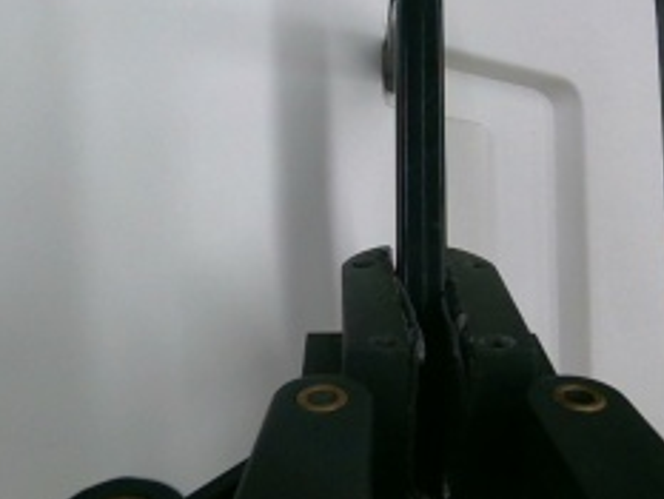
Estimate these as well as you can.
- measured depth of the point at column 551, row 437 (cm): 6.4
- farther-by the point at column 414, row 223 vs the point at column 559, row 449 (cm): 3.3
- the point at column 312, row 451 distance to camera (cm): 6.2
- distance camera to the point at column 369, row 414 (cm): 6.8
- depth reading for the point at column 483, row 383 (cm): 7.5
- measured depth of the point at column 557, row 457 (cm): 6.2
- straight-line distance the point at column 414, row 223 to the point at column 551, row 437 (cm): 4.0
